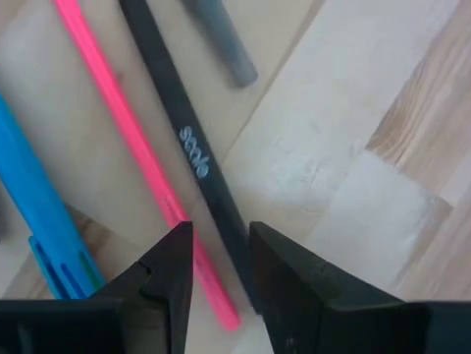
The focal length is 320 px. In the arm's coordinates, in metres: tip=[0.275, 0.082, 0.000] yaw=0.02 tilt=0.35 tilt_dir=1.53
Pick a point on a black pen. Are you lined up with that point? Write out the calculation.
Black pen: at (141, 21)
Where the gripper would land: (219, 229)
Gap right in the picture ≈ -0.029 m
Gap up in the picture ≈ 0.076 m
Picture right, in the arm's axes = (cos(yaw), sin(yaw)) = (cos(0.02), sin(0.02)) = (1.000, 0.020)
Picture up, in the arm's axes = (-sin(yaw), cos(yaw)) = (-0.020, 1.000)
Move = gap right · picture right + gap up · picture up = -0.029 · (1.000, 0.020) + 0.076 · (-0.020, 1.000) = (-0.031, 0.075) m
Goal = tip + move = (0.275, 0.082) + (-0.031, 0.075) = (0.244, 0.157) m
Length of the move = √((-0.031)² + 0.075²) = 0.081 m
Lined up (within 0.02 m)? 0.081 ≥ 0.02, so no
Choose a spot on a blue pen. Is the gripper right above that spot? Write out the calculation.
Blue pen: at (67, 265)
Where the gripper would land: (219, 229)
Gap right in the picture ≈ -0.055 m
Gap up in the picture ≈ -0.013 m
Picture right, in the arm's axes = (cos(yaw), sin(yaw)) = (cos(0.02), sin(0.02)) = (1.000, 0.020)
Picture up, in the arm's axes = (-sin(yaw), cos(yaw)) = (-0.020, 1.000)
Move = gap right · picture right + gap up · picture up = -0.055 · (1.000, 0.020) + (-0.013) · (-0.020, 1.000) = (-0.055, -0.014) m
Goal = tip + move = (0.275, 0.082) + (-0.055, -0.014) = (0.220, 0.068) m
Length of the move = √((-0.055)² + (-0.014)²) = 0.057 m
Lined up (within 0.02 m)? 0.057 ≥ 0.02, so no
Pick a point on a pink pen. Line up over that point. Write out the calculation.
Pink pen: at (76, 23)
Where the gripper would land: (219, 229)
Gap right in the picture ≈ -0.054 m
Gap up in the picture ≈ 0.075 m
Picture right, in the arm's axes = (cos(yaw), sin(yaw)) = (cos(0.02), sin(0.02)) = (1.000, 0.020)
Picture up, in the arm's axes = (-sin(yaw), cos(yaw)) = (-0.020, 1.000)
Move = gap right · picture right + gap up · picture up = -0.054 · (1.000, 0.020) + 0.075 · (-0.020, 1.000) = (-0.056, 0.074) m
Goal = tip + move = (0.275, 0.082) + (-0.056, 0.074) = (0.219, 0.156) m
Length of the move = √((-0.056)² + 0.074²) = 0.093 m
Lined up to begin with (within 0.02 m)? 0.093 ≥ 0.02, so no
